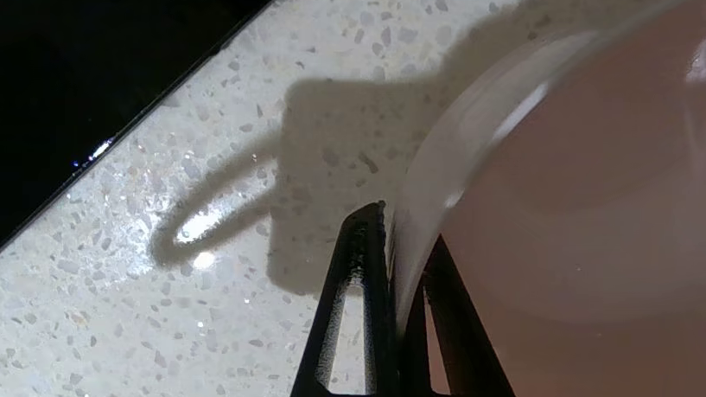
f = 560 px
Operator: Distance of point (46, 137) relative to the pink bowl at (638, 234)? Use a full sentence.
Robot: The distance of the pink bowl at (638, 234) from point (46, 137) is about 167 mm.
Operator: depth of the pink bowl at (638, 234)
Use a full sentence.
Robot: The depth at the pink bowl at (638, 234) is 165 mm.
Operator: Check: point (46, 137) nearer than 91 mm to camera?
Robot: No
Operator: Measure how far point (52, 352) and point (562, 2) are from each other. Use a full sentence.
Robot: The distance of point (52, 352) from point (562, 2) is about 172 mm.
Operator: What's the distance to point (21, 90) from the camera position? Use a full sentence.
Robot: Along the camera's viewing axis, point (21, 90) is 144 mm out.
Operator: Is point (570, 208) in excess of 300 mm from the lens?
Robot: No
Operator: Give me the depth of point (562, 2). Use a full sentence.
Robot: From the lens, point (562, 2) is about 144 mm away.
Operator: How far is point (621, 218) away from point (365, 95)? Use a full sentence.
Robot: distance from point (621, 218) to point (365, 95) is roughly 81 mm
